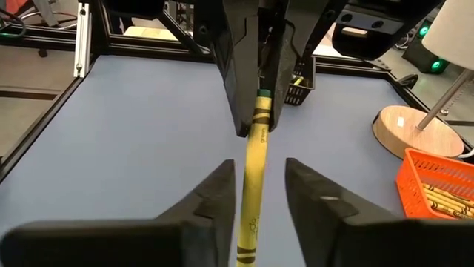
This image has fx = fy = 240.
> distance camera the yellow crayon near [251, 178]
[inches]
Somewhere near 4.3 inches.
